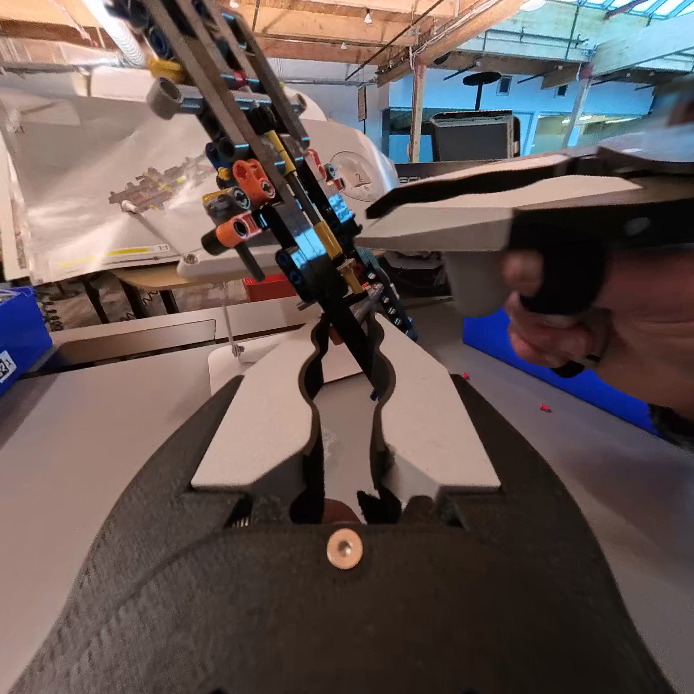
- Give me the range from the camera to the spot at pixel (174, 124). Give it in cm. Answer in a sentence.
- From where the picture was taken, the spot at pixel (174, 124) is about 32.4cm away.
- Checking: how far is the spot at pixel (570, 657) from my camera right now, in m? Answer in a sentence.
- The camera is separated from the spot at pixel (570, 657) by 0.039m.
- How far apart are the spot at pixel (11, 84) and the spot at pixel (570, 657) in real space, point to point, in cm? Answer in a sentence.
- As the crow flies, the spot at pixel (11, 84) to the spot at pixel (570, 657) is 805.8cm.
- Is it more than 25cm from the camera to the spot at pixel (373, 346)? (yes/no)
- no
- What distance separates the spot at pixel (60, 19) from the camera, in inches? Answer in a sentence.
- The spot at pixel (60, 19) lies at roughly 147.1in from the camera.
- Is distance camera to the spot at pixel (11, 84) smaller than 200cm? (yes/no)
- no
